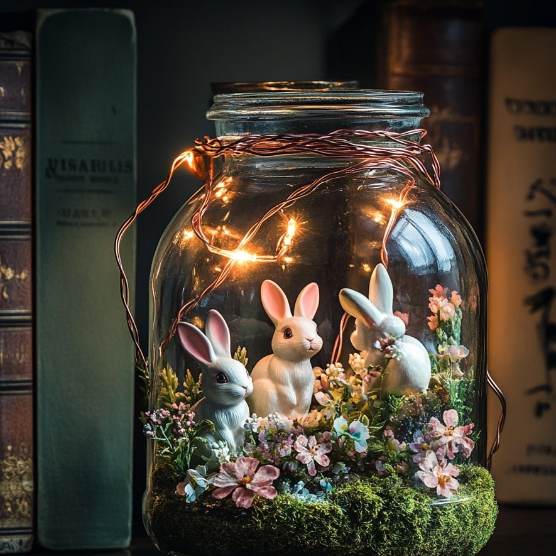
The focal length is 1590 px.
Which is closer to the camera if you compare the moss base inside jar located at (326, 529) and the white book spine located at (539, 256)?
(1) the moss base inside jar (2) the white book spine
1
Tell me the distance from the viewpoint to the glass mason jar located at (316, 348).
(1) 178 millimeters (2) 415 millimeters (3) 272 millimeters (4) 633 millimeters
4
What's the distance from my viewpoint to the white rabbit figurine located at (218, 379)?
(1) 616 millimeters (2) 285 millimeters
1
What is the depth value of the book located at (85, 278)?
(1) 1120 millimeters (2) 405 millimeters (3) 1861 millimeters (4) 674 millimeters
4
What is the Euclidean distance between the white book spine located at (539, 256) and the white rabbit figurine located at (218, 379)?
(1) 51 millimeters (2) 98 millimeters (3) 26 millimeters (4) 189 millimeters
4
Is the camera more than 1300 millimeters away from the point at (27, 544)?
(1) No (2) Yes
1
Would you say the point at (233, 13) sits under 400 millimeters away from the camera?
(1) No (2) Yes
1
